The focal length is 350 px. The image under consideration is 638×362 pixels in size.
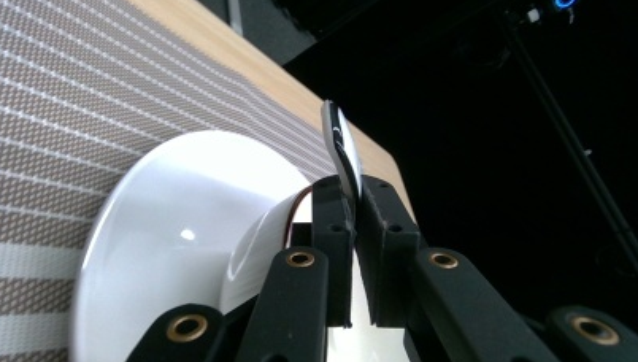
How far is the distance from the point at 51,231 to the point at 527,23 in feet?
5.173

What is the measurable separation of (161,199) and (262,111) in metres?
0.147

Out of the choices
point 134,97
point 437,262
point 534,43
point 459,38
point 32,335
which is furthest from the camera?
point 459,38

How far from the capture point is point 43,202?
0.127 metres

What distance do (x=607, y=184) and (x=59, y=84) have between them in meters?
1.318

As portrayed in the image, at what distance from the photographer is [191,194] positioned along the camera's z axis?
17.7 centimetres

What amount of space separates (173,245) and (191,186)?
32 mm

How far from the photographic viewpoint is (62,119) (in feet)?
0.474

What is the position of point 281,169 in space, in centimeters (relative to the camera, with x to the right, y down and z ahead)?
(-2.7, -0.8, 24.5)

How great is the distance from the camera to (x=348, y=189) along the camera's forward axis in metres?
0.099

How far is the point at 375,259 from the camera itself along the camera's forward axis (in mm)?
81

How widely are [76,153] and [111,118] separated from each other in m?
0.028

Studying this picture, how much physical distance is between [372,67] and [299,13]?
4.431ft

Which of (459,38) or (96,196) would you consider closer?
(96,196)

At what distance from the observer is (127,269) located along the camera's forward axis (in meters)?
0.138

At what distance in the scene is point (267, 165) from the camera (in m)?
0.234

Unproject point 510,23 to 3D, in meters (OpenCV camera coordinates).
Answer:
(0.729, -0.602, 1.304)

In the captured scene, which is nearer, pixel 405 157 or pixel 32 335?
pixel 32 335

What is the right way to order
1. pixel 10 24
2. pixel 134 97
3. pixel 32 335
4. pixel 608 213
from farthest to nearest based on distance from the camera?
pixel 608 213, pixel 134 97, pixel 10 24, pixel 32 335

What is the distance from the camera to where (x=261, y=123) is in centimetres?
27.7

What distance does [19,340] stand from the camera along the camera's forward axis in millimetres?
107

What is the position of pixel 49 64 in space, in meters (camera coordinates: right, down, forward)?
(-0.118, -0.051, 0.150)

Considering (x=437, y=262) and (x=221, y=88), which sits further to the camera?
(x=221, y=88)
